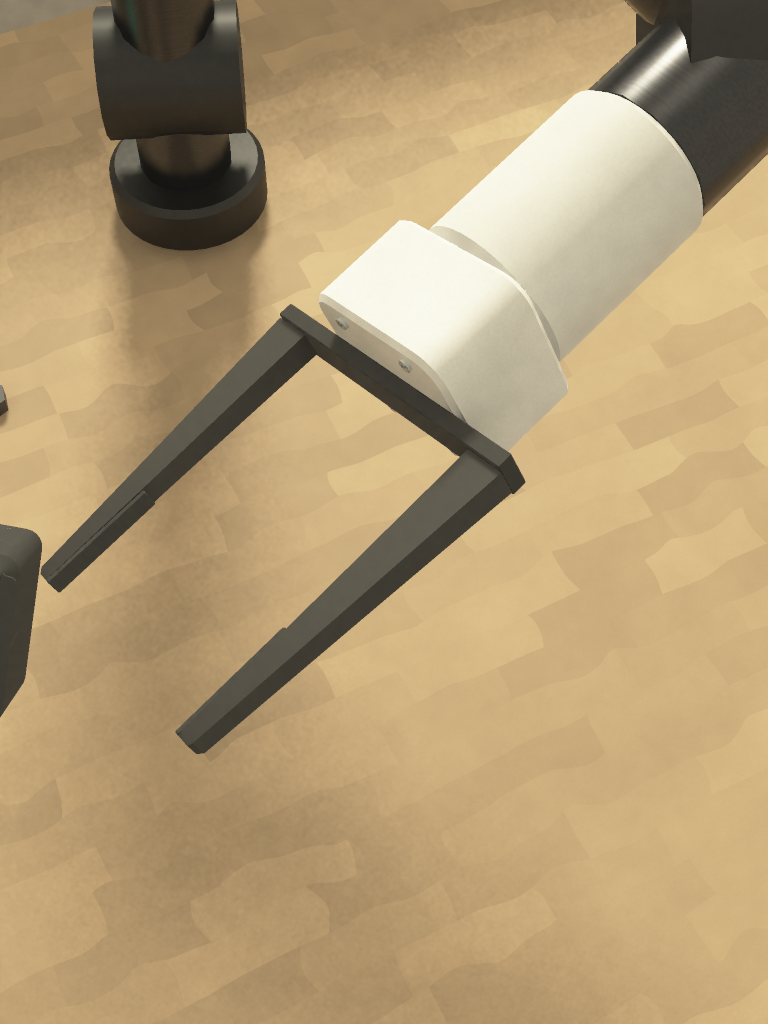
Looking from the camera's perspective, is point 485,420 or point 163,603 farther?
point 163,603

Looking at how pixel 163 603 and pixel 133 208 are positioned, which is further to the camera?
pixel 133 208

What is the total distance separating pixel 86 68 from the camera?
97.2 centimetres

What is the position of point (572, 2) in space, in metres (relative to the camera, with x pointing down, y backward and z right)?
(-0.376, -1.014, 0.139)

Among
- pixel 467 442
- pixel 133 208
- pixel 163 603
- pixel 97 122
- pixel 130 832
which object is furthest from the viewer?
pixel 97 122

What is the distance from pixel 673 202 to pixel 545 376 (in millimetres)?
70

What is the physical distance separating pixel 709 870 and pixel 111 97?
1.733ft

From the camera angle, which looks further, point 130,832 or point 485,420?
point 130,832

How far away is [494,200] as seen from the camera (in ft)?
1.431

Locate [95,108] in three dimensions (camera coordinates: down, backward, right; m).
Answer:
(-0.278, -0.950, -0.199)

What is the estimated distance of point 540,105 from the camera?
0.953 m

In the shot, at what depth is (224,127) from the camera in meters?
0.810

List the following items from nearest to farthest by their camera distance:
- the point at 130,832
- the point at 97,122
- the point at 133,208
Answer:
1. the point at 130,832
2. the point at 133,208
3. the point at 97,122

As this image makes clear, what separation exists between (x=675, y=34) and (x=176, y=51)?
1.313 feet

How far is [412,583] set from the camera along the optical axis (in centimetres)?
74.4

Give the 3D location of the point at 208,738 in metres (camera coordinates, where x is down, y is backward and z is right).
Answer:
(0.066, -0.398, -0.051)

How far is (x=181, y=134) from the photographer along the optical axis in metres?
0.819

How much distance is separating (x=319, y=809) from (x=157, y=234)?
1.274 ft

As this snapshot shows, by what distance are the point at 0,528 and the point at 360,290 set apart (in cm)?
13.5

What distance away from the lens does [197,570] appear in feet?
2.455

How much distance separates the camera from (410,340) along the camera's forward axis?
417 mm

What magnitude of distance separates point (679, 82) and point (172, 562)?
409 mm

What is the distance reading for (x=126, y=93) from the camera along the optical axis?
78.4 cm
